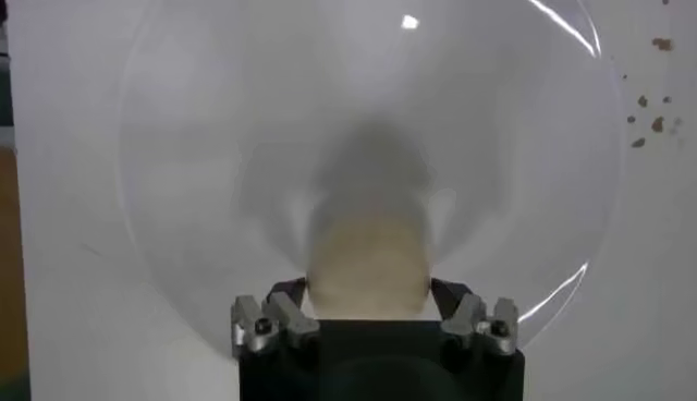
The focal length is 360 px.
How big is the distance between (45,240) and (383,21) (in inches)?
10.51

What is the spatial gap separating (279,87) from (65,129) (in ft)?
0.467

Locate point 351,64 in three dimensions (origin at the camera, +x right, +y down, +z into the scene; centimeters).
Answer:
(-0.1, -9.0, 23.3)

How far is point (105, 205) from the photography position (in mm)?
235

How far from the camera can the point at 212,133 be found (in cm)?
23.2

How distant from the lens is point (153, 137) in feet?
0.758

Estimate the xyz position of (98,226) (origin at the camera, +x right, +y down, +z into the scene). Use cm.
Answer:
(-17.0, 1.6, 23.6)

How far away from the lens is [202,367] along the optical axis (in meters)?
0.246

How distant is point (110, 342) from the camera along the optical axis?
0.242 m

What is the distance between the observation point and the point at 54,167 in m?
0.233

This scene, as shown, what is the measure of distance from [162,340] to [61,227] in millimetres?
101

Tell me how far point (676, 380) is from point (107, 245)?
41.6 cm

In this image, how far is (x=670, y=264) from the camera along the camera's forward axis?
0.833 ft

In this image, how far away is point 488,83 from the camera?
0.765 ft
